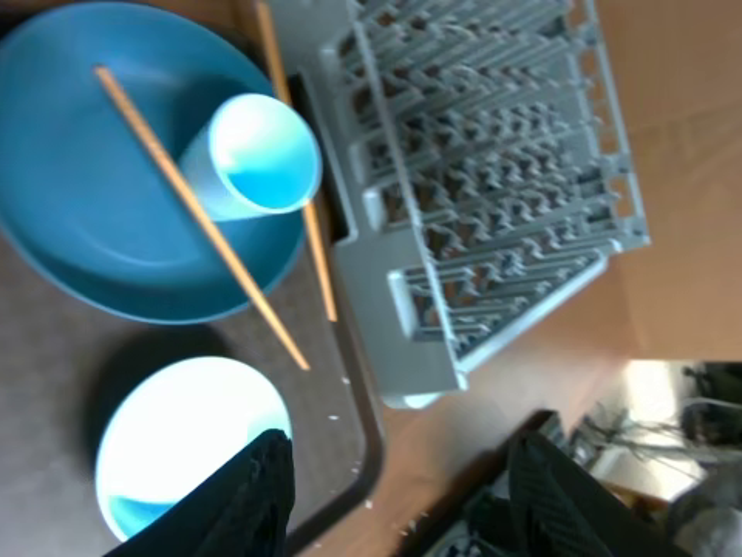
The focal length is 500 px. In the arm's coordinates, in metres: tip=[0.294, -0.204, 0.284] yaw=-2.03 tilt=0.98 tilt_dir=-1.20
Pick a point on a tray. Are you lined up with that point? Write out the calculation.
Tray: at (22, 362)
Where the gripper would land if lowered straight down: (51, 402)
Offset right in the picture ~ -0.017 m
Offset up in the picture ~ 0.023 m
Picture right, in the arm's axes = (cos(yaw), sin(yaw)) = (cos(-2.03), sin(-2.03)) = (-0.443, -0.896)
Picture up, in the arm's axes = (-sin(yaw), cos(yaw)) = (0.896, -0.443)
Move = offset right * picture right + offset up * picture up = -0.017 * (-0.443, -0.896) + 0.023 * (0.896, -0.443) = (0.028, 0.005) m
Goal = tip + move = (0.294, -0.204) + (0.028, 0.005) = (0.322, -0.199) m
Distance to move = sqrt(0.028**2 + 0.005**2) = 0.028 m
Lined up (within 0.02 m)? 0.028 >= 0.02, so no
